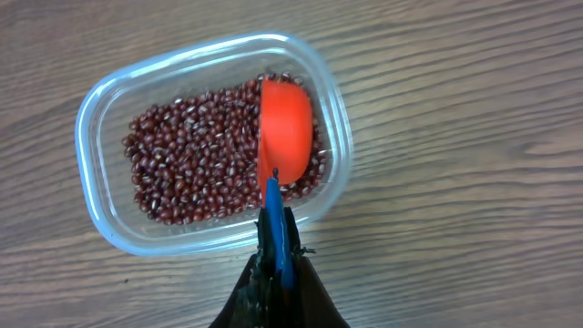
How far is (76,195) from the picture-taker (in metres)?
0.253

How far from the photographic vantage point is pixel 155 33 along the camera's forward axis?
0.834 feet

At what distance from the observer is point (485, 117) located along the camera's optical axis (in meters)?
0.227

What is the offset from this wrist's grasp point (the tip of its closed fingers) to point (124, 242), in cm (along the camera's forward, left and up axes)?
(7.6, 9.5, -1.2)

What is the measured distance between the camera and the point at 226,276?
0.239m

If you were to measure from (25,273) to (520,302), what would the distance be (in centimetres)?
40.3

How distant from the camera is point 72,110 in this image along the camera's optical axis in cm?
25.7

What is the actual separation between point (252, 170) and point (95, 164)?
0.321ft

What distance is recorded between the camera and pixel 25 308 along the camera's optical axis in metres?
0.253

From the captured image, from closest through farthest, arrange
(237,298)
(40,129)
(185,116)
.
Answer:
(237,298) < (185,116) < (40,129)

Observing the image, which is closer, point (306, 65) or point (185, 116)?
point (306, 65)

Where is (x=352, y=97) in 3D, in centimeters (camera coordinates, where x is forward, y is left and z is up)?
(23.7, -5.1, 5.3)

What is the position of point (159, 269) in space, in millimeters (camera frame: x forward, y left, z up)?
(244, 107, -88)

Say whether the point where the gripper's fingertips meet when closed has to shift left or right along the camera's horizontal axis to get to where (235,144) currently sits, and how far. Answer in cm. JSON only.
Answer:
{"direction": "left", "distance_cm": 3.9}

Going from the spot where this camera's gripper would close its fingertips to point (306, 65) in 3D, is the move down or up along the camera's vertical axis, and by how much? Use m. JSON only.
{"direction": "up", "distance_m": 0.092}

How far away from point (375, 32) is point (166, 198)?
205 mm

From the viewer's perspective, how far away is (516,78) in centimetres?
22.7

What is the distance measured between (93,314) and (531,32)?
0.422m

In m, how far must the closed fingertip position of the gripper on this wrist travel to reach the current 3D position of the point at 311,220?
0.072

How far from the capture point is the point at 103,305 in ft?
0.810

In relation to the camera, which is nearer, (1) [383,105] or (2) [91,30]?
(1) [383,105]

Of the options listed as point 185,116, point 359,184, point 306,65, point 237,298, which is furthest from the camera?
point 359,184

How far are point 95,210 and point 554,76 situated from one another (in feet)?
1.097

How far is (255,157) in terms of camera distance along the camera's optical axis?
0.696ft

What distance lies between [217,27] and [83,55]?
0.123m

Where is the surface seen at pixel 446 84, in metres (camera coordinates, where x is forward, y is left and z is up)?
(0.231, -0.124, 0.062)

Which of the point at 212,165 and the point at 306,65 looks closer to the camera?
the point at 306,65
